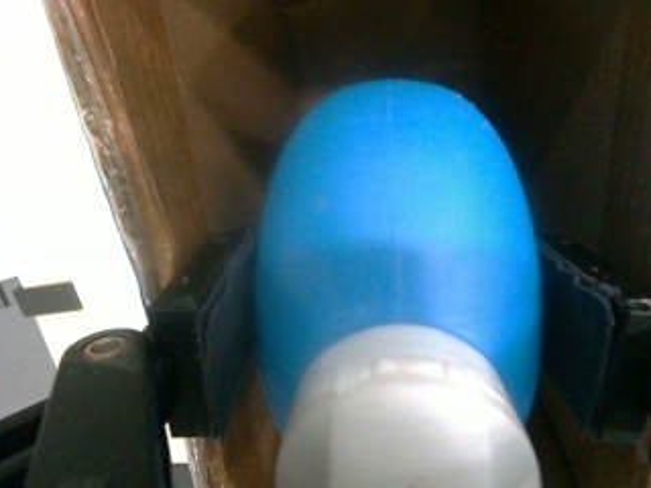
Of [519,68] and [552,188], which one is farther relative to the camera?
[519,68]

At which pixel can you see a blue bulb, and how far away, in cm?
(397, 226), 6.6 cm

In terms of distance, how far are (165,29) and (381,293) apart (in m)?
0.070

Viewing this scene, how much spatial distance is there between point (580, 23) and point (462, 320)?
3.45 inches

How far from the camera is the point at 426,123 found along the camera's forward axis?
0.072 m

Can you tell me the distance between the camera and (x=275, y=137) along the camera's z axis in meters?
0.172

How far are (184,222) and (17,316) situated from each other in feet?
4.091

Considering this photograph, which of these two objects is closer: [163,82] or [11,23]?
[163,82]

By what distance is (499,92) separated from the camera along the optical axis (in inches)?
6.80

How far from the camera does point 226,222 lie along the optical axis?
4.07 inches

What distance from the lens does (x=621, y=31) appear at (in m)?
0.086

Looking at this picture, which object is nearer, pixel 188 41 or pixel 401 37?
pixel 188 41

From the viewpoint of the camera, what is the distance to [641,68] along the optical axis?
80 mm

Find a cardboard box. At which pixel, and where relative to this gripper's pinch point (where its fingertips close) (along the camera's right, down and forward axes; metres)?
[167,123], offset (-0.046, -0.032, -0.023)

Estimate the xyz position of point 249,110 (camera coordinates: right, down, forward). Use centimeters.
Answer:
(-2.4, -4.3, 14.2)

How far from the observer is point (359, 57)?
0.211m

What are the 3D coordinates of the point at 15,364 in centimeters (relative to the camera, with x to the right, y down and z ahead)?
(-77.8, 30.4, 113.8)

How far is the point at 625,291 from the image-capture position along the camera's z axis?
67 mm

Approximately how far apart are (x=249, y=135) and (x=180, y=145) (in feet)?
0.161
